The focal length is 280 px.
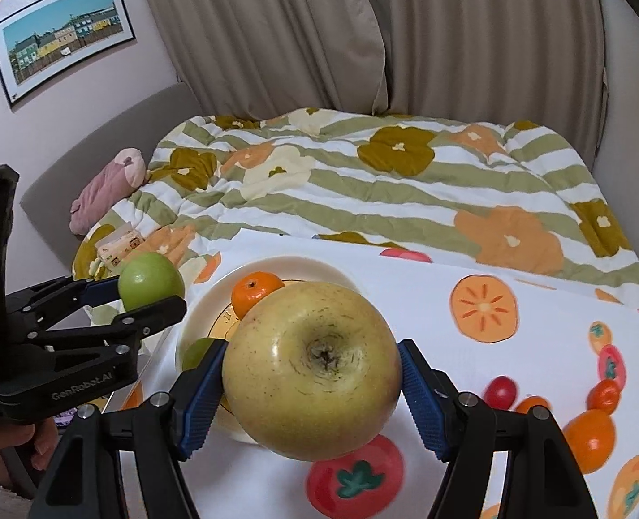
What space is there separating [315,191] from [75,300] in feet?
2.188

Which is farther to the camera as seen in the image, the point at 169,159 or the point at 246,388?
the point at 169,159

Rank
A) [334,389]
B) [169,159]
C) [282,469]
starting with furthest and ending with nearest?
[169,159]
[282,469]
[334,389]

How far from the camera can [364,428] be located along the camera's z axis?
2.92 inches

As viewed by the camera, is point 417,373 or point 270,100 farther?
point 270,100

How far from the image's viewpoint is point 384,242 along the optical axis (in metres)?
0.596

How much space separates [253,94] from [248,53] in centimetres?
24.8

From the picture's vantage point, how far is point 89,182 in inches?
31.24

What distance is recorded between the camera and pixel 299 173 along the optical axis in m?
0.792

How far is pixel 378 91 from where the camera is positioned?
91.6cm

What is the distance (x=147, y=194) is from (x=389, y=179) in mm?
814

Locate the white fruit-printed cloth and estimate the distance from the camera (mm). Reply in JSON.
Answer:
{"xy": [529, 281], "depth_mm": 257}

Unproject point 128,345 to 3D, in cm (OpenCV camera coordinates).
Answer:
(-9.6, 4.2, 10.9)

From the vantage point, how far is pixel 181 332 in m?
0.253

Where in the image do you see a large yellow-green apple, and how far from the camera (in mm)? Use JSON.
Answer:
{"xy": [311, 371], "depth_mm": 75}

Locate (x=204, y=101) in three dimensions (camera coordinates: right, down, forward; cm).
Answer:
(-65.7, -92.5, 130.5)

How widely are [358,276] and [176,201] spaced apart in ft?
2.610

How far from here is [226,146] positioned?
3.454 ft

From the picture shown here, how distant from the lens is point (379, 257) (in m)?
0.327
